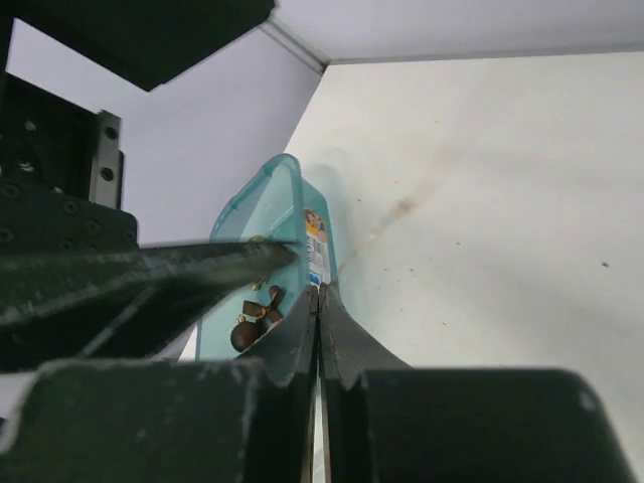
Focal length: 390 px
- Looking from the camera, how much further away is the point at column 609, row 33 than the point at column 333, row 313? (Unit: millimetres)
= 232
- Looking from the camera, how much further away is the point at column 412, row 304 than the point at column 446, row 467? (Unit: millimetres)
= 383
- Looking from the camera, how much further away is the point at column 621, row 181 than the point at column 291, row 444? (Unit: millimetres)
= 245
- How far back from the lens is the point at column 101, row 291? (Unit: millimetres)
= 96
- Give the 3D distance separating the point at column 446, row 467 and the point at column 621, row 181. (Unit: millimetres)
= 356
